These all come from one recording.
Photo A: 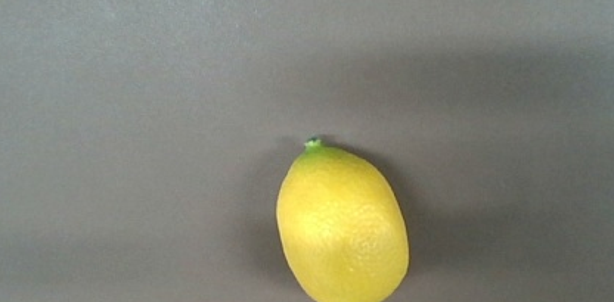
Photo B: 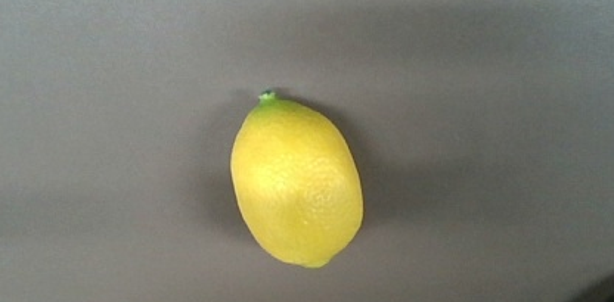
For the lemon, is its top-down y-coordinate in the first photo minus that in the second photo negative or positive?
positive
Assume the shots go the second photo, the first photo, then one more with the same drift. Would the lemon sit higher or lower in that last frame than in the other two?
lower
